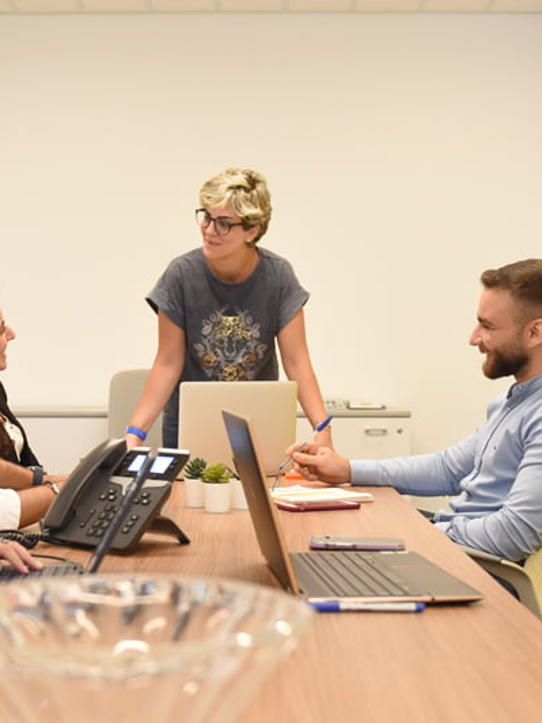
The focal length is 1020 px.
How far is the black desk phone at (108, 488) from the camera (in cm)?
188.9
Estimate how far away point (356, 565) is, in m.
1.500
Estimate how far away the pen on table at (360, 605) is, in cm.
134.2
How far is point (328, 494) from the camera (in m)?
2.455
